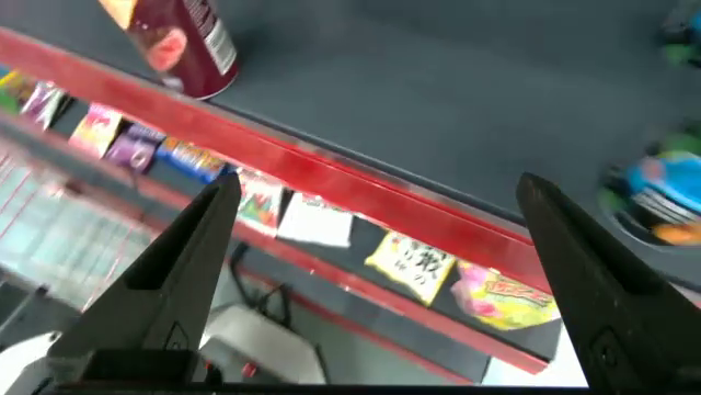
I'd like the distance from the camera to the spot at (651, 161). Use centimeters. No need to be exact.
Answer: 19 centimeters.
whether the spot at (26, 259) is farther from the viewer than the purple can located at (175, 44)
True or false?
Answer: True.
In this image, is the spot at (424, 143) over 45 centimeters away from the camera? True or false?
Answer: False.
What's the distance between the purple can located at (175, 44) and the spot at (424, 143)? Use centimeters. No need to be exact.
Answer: 18 centimeters.
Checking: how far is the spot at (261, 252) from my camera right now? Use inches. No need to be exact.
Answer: 43 inches.
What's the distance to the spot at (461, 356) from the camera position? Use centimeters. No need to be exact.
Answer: 93 centimeters.
